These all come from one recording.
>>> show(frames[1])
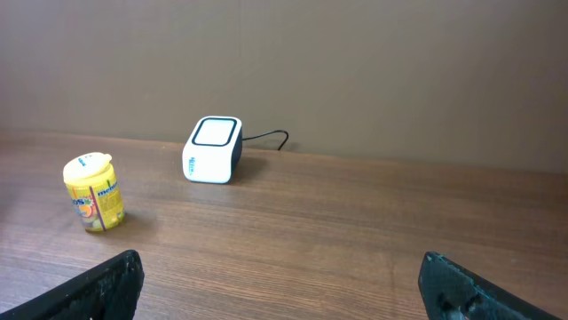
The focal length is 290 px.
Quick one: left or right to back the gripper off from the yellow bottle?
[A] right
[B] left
[A] right
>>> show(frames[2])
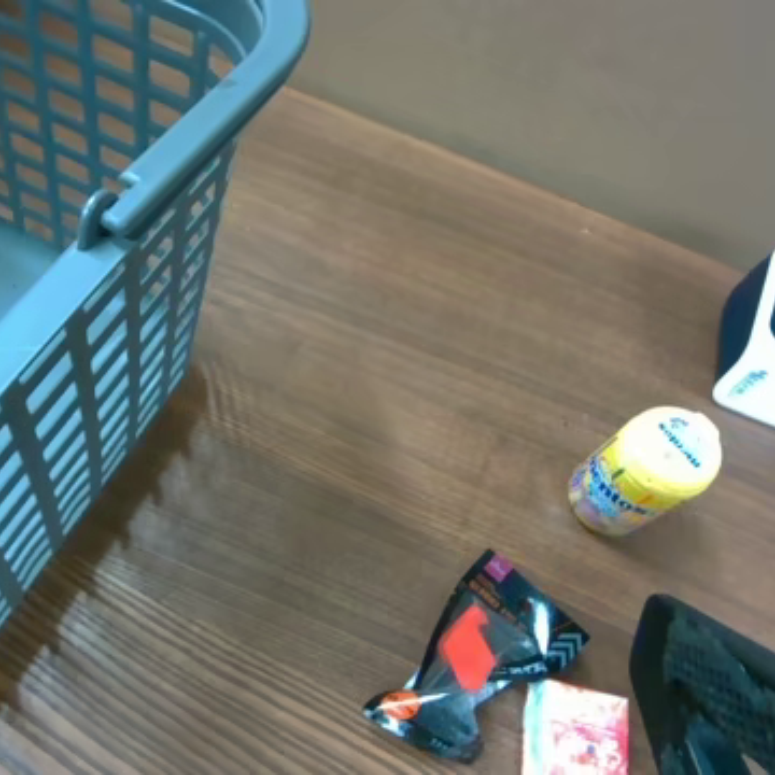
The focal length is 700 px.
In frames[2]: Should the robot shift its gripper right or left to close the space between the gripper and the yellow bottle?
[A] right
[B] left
[A] right
